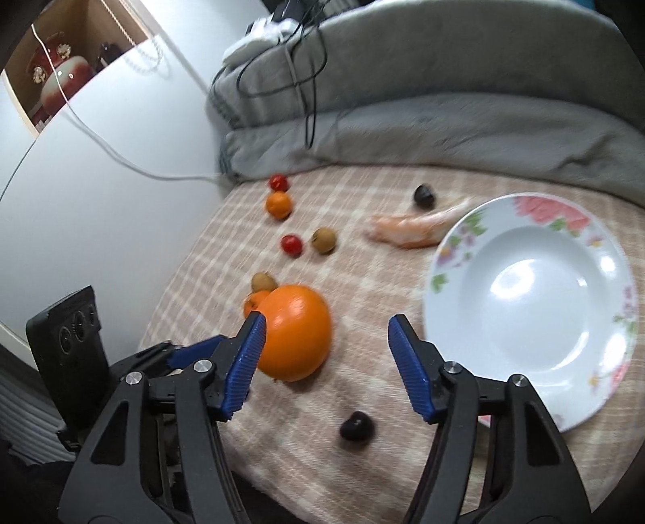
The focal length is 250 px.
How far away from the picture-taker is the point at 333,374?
18.0cm

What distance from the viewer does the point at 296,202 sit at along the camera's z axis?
0.34 m

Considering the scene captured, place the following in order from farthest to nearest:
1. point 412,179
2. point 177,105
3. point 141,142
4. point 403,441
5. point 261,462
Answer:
point 177,105 → point 141,142 → point 412,179 → point 261,462 → point 403,441

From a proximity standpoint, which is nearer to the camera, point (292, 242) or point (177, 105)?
point (292, 242)

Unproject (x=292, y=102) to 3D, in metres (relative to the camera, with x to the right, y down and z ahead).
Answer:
(-0.052, -0.243, 0.344)

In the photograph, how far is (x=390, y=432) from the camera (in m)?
0.13

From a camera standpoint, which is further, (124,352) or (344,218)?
(124,352)

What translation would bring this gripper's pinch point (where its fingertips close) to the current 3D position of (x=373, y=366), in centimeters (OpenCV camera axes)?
(3.6, 4.8, 4.1)

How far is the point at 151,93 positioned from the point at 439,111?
477mm

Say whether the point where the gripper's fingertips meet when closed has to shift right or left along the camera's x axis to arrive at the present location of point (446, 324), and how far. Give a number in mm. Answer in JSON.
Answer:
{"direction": "right", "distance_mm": 78}

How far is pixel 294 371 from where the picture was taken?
0.513ft

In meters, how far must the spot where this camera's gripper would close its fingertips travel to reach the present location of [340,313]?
0.09

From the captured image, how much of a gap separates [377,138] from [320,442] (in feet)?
1.04

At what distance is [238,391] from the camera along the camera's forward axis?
0.07m

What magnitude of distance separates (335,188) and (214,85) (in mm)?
338

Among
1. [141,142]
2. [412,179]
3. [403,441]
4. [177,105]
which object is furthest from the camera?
[177,105]

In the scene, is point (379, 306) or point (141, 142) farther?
point (141, 142)

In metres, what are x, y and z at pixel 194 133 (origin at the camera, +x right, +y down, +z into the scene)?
(-0.258, -0.239, 0.403)

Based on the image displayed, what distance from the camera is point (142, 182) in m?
0.34

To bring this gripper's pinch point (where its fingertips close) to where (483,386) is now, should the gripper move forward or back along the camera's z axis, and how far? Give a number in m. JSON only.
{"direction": "back", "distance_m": 0.065}

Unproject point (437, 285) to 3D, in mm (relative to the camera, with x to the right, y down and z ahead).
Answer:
(77, 21, 156)

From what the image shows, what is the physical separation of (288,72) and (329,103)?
0.08 meters

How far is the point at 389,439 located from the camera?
132mm

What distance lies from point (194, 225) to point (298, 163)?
247mm

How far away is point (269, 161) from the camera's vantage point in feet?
1.32

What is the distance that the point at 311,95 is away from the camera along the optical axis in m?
0.32

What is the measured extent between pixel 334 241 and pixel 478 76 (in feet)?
0.82
